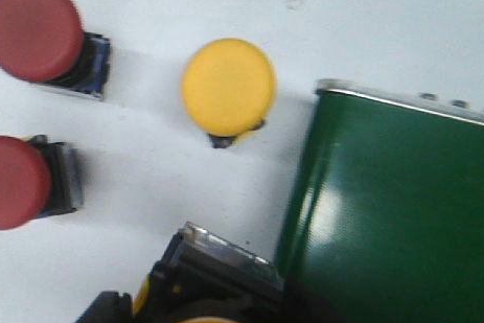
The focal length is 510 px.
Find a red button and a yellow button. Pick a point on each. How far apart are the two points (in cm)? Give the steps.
Red button: at (32, 23), depth ~ 20.4 cm
Yellow button: at (228, 83), depth ~ 20.4 cm
Difference across the image ~ 8.1 cm
Depth difference = 20.4 - 20.4 = 0.0 cm
Total distance = sqrt(difference across the image**2 + depth difference**2) = sqrt(8.1**2 + 0.0**2) = 8.1 cm
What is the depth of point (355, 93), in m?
0.21
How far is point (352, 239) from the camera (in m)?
0.21
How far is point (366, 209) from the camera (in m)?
0.21
